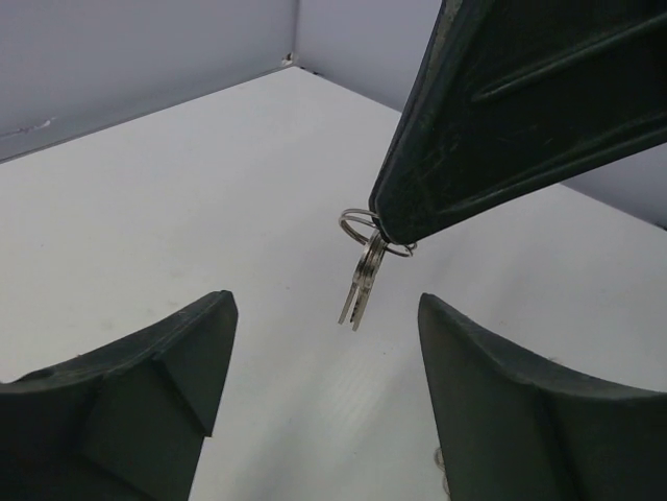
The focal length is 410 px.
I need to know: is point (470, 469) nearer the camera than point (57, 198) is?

yes

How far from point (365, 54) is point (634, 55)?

0.689 m

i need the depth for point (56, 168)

0.417 m

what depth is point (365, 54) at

0.703 m

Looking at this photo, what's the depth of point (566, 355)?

0.345 m

